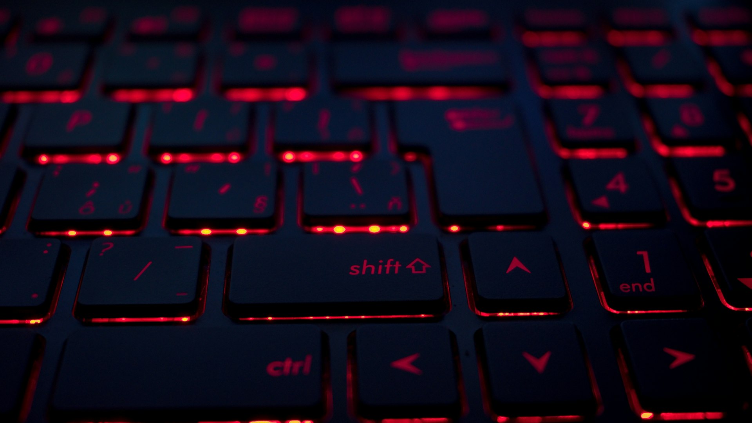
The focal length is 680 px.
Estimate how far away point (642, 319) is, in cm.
9.0
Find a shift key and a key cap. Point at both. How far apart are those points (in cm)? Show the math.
Shift key: pixel (336, 276), depth ≈ 9.3 cm
Key cap: pixel (177, 373), depth ≈ 8.6 cm
Difference across the image ≈ 2.3 cm
Depth difference = 9.3 − 8.6 = 0.7 cm
Distance = √(difference across the image² + depth difference²) = √(2.3² + 0.7²) = 2.4 cm
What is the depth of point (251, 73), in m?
0.12
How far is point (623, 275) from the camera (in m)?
0.09
